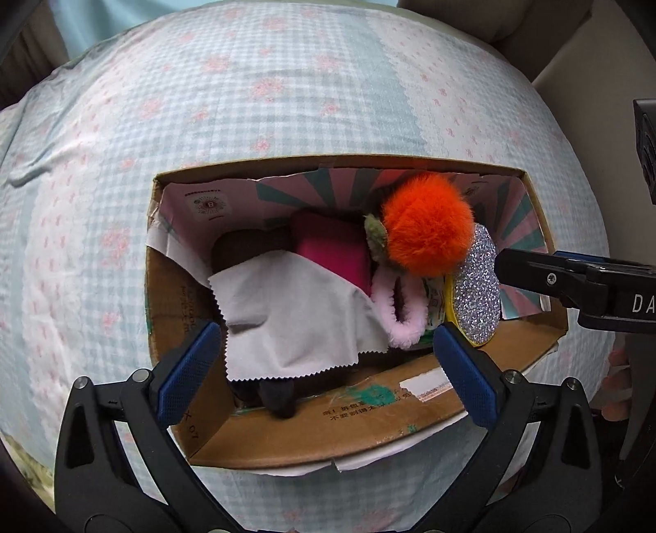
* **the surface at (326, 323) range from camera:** 0.169m.
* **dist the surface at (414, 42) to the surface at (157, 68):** 0.484m.
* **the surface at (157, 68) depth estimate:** 0.260m.
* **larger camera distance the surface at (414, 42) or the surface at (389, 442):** The surface at (414, 42).
